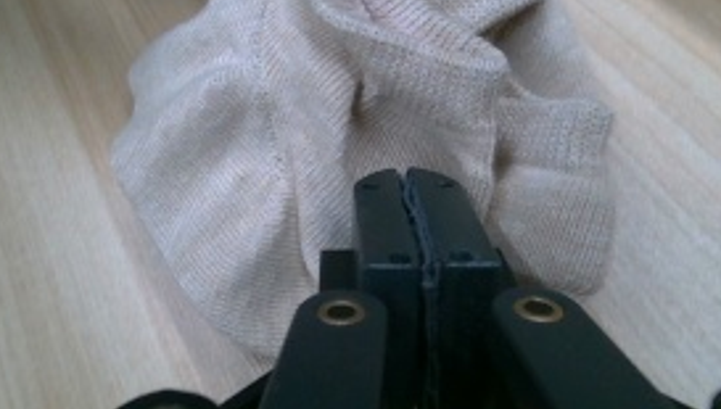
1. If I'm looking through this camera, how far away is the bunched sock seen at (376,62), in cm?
8.7
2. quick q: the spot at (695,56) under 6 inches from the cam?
Yes.
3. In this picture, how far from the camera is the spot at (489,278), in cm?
6.8
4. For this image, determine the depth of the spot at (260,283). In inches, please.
3.7
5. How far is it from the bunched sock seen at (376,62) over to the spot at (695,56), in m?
0.080
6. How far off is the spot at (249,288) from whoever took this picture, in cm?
9.4
